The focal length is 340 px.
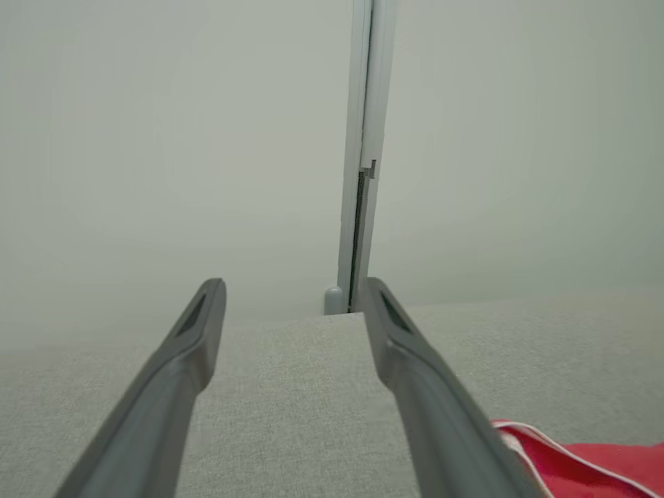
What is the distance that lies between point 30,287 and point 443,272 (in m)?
0.860

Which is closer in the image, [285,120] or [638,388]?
[638,388]

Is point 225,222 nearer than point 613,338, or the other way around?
point 613,338

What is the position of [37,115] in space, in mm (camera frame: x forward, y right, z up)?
(499, -471, 217)

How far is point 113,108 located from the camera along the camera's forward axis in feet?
1.725

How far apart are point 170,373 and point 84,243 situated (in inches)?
26.48

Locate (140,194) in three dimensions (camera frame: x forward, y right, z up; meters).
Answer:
(0.581, -0.343, 0.099)

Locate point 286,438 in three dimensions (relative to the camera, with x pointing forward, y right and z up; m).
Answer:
(0.228, -0.031, -0.133)

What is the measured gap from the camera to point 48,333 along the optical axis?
2.048 ft

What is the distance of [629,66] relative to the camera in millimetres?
721

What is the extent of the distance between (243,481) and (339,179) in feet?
1.806

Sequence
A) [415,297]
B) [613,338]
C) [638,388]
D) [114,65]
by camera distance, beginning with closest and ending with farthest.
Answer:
1. [638,388]
2. [613,338]
3. [114,65]
4. [415,297]

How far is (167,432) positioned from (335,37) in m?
0.648

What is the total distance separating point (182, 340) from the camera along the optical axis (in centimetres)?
7.2

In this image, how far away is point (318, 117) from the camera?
0.616 metres

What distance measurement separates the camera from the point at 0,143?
1.628ft

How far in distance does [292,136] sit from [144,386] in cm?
60.0

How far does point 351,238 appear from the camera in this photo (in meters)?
0.722

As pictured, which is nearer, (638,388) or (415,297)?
(638,388)

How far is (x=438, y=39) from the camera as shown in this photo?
24.15 inches

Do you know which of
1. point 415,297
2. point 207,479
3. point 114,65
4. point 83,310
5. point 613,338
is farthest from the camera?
point 415,297

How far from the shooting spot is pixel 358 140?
25.61 inches

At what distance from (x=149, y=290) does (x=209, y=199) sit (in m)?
0.227
